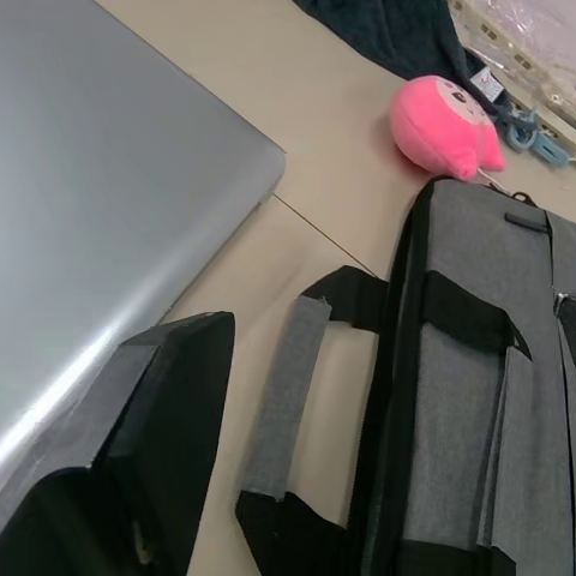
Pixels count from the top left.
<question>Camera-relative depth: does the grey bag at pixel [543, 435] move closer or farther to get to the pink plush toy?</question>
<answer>Farther.</answer>
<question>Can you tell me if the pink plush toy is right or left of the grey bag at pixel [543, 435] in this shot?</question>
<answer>Left.</answer>
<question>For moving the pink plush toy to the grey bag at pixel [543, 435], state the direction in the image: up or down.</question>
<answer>Down.</answer>
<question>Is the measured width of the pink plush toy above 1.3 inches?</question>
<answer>Yes.</answer>
